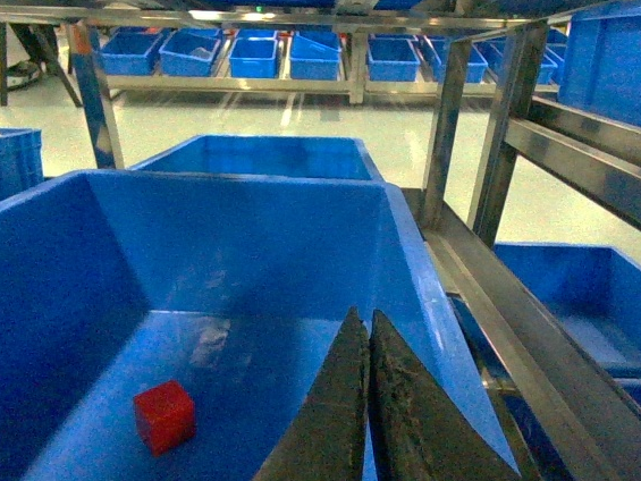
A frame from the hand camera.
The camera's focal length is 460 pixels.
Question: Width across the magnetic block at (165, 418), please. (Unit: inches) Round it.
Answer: 2 inches

